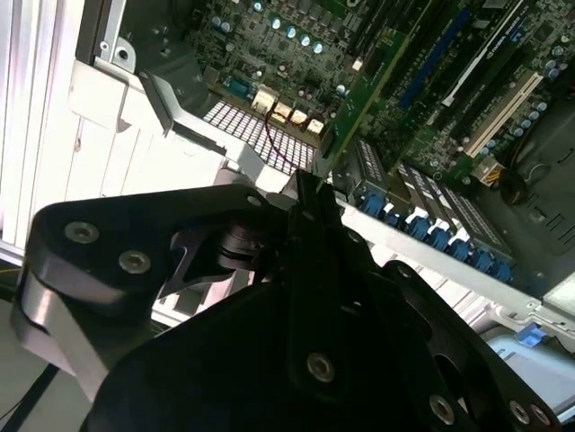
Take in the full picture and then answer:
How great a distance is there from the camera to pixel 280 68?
12.63 inches

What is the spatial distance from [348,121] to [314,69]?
0.193m

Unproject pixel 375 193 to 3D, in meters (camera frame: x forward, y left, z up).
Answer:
(0.262, -0.066, 0.015)

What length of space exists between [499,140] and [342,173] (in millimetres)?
170

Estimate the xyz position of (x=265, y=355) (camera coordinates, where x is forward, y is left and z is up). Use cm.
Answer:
(6.8, 0.4, -2.7)

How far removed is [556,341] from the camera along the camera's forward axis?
0.498m

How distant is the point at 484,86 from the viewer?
32.1cm

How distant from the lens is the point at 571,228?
259mm

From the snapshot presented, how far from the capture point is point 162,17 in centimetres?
25.5

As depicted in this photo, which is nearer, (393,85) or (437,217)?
(437,217)

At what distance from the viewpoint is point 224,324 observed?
71mm

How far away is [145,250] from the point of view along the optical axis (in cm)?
7.6

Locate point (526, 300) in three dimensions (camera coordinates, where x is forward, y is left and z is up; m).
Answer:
(0.253, -0.173, -0.062)

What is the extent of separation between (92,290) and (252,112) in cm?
27.2

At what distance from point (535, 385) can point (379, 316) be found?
1.982 feet

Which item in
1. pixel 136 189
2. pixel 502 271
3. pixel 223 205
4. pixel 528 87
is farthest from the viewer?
pixel 136 189

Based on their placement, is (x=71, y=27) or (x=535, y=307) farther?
(x=71, y=27)

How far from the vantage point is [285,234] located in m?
0.118

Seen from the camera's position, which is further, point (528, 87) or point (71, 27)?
point (71, 27)

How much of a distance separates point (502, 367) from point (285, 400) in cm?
6.3

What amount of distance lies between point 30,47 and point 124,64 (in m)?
0.248

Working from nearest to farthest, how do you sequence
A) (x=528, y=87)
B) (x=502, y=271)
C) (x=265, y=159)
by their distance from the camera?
(x=265, y=159), (x=502, y=271), (x=528, y=87)

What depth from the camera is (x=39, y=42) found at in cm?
35.0
